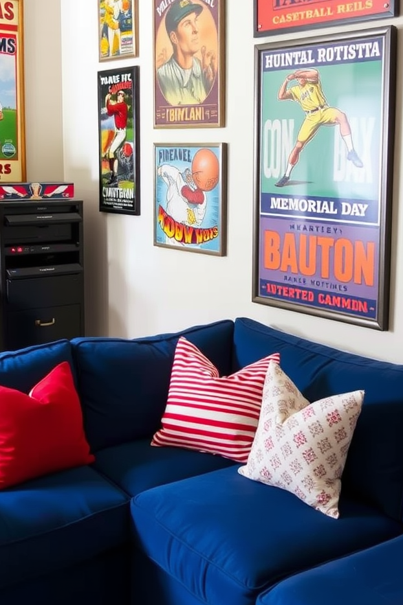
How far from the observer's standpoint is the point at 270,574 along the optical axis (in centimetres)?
211

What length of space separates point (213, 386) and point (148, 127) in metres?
1.62

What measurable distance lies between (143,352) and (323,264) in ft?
2.54

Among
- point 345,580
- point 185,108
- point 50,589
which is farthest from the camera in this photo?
point 185,108

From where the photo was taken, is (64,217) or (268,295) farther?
(64,217)

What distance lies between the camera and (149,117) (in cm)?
395

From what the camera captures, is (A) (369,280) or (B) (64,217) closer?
(A) (369,280)

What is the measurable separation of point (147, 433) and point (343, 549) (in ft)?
3.29

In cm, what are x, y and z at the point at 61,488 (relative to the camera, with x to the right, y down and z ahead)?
(-44, 58, 258)

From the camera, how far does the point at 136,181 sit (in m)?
4.07

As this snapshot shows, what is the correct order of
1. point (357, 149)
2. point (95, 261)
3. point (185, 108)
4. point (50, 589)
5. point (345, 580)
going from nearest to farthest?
1. point (345, 580)
2. point (50, 589)
3. point (357, 149)
4. point (185, 108)
5. point (95, 261)

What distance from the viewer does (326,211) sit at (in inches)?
121

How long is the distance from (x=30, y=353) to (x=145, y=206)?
137cm

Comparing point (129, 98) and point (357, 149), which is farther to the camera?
point (129, 98)

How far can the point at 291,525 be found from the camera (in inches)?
90.7

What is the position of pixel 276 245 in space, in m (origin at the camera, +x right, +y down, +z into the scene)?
(0.31, -0.24, 3.31)

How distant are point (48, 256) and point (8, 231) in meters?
0.29

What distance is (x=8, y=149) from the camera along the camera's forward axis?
4389 mm

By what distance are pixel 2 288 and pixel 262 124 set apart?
1557mm

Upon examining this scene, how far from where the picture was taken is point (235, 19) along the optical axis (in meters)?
3.39

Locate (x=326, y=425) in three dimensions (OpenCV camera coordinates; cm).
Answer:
(38, 37, 244)

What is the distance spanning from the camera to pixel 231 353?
3.28 meters

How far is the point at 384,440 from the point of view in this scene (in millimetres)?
2478
